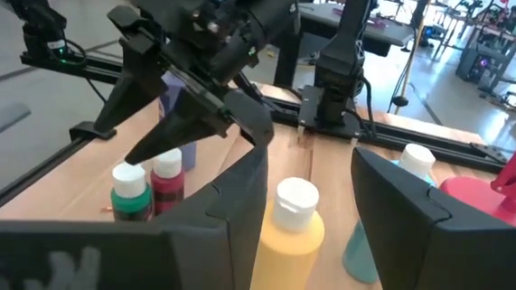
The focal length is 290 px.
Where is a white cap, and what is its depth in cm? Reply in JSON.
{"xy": [298, 193], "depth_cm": 18.4}
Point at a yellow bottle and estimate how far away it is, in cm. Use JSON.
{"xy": [292, 229], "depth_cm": 18.6}
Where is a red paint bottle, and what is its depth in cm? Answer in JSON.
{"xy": [167, 173], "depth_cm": 28.9}
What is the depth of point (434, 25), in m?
4.953
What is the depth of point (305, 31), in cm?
102.3
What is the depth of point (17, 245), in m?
0.033
